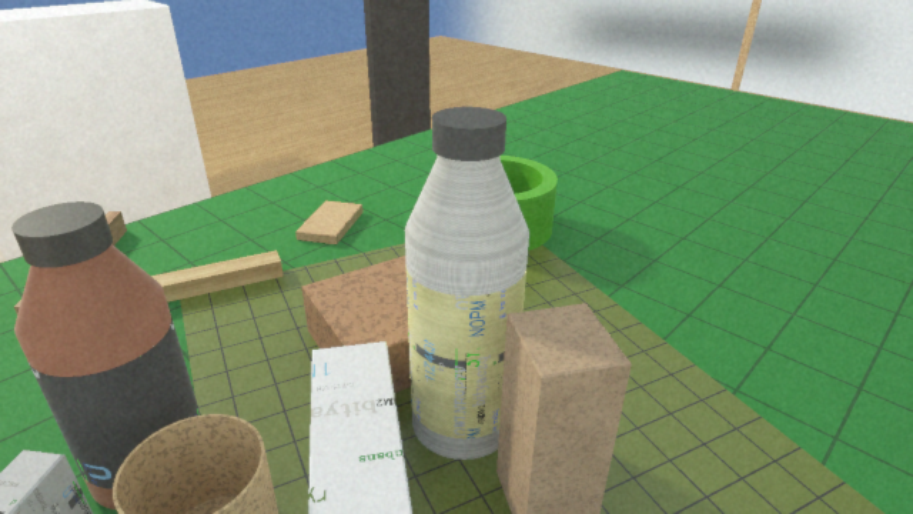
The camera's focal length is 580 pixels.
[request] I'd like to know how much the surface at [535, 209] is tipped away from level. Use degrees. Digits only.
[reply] 90
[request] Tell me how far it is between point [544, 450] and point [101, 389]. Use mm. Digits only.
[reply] 177
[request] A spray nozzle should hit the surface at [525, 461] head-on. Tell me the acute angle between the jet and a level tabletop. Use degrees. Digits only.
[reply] 1
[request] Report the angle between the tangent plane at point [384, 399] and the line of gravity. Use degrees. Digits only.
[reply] 90
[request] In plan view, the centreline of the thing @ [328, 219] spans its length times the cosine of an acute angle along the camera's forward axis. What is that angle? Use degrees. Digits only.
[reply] 12
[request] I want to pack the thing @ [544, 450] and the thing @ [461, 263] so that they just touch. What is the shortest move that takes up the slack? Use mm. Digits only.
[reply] 12
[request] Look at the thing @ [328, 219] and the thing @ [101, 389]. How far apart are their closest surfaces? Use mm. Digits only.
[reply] 206
